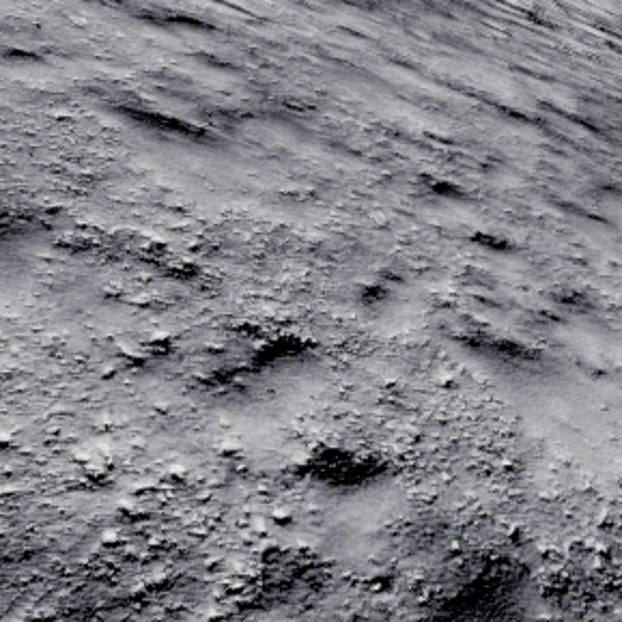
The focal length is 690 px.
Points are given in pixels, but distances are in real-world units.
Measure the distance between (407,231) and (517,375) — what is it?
6.75ft

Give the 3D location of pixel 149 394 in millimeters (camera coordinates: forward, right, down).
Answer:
(4624, -978, 493)

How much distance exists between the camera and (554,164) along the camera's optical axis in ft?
34.7

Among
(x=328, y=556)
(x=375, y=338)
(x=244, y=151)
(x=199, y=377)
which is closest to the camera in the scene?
(x=328, y=556)

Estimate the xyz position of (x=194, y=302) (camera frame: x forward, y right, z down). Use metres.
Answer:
(5.37, -0.83, -0.10)

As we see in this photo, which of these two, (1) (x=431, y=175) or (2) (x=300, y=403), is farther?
(1) (x=431, y=175)

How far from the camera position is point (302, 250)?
6.39 m

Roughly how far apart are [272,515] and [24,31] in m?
5.77

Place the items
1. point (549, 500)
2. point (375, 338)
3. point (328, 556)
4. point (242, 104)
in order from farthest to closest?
point (242, 104) → point (375, 338) → point (549, 500) → point (328, 556)

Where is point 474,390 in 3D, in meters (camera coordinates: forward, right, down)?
(5.89, 1.43, 0.66)

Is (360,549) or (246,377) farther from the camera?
(246,377)

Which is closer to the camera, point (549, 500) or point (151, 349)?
point (151, 349)

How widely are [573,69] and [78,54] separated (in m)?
12.6

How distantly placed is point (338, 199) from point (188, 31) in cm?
345

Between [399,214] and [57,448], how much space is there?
15.1 ft

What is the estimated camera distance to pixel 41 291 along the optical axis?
16.0 feet

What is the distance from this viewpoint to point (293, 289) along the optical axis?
19.5ft

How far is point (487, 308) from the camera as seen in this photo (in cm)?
693

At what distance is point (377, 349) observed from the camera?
581 centimetres

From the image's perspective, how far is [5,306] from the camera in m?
4.64

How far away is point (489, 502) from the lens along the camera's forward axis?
504 centimetres

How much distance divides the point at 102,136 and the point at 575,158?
26.5ft

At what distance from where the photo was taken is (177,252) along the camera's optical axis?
18.7 feet
